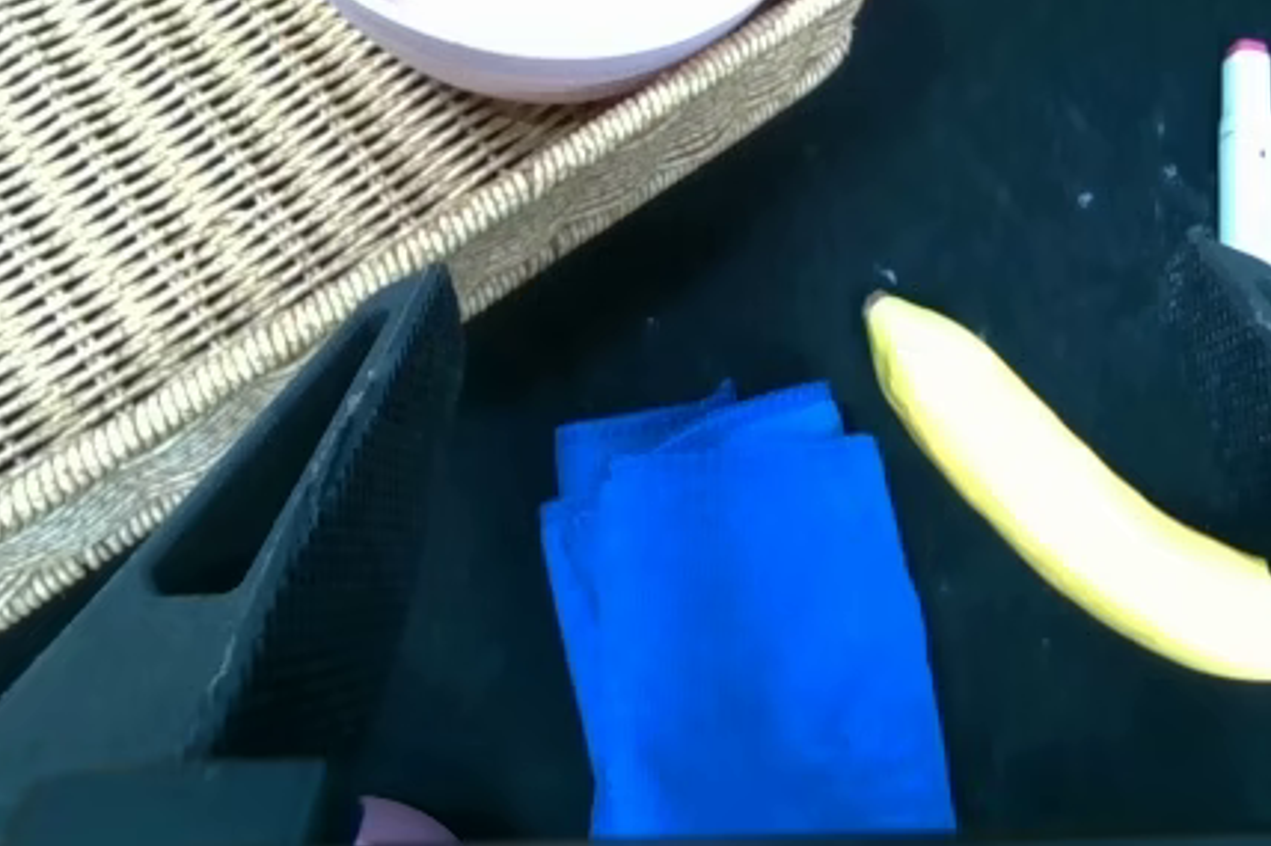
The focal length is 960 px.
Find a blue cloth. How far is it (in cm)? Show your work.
Position in the image: (737, 604)
Endpoints: (568, 653), (913, 595)
Span in the image = √((913 - 568)² + (653 - 595)²) = 350 px
Physical span ≈ 9.1 cm
Distance = focal length · physical span / span in the image = 960 · 9.1 / 350 = 25.0 cm
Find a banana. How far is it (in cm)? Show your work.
Position in the image: (1186, 595)
Endpoints: (1031, 564), (1106, 469)
Span in the image = √((1106 - 1031)² + (564 - 469)²) = 121 px
Physical span ≈ 3.5 cm
Distance = focal length · physical span / span in the image = 960 · 3.5 / 121 = 27.8 cm
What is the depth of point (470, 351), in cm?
27.7
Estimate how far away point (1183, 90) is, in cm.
34.2
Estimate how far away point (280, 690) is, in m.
0.072
